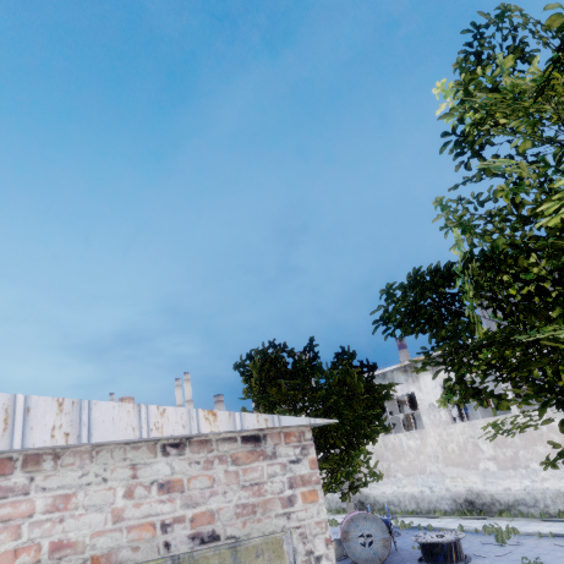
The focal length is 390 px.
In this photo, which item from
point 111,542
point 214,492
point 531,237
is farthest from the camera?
point 531,237

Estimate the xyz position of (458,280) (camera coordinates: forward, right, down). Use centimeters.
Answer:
(522, 220, 4)

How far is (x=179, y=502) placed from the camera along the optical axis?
368 cm

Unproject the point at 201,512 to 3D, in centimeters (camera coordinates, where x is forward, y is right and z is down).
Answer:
(376, -84, 240)

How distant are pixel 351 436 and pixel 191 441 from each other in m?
9.00

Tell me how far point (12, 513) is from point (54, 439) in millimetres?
653

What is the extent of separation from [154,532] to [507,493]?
25.3 metres

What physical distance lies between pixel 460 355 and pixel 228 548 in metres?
3.97

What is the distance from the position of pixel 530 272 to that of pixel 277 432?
386cm

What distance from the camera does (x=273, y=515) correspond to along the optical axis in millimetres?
4198

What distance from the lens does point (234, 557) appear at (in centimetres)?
337

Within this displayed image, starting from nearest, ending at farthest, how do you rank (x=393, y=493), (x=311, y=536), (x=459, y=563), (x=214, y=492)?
(x=214, y=492) < (x=311, y=536) < (x=459, y=563) < (x=393, y=493)

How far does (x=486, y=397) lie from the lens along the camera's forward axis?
6288mm

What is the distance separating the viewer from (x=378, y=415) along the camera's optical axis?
1325cm

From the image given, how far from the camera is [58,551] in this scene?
294 centimetres

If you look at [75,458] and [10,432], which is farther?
[75,458]

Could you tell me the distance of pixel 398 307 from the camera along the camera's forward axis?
17.2 ft

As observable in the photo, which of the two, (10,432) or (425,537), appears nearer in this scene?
(10,432)

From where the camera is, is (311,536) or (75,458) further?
(311,536)

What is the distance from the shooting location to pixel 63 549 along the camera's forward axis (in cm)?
297

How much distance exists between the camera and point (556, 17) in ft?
23.6

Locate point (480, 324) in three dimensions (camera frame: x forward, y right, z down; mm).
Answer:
(5477, 2624, 628)

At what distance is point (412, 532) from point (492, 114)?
22.2 meters
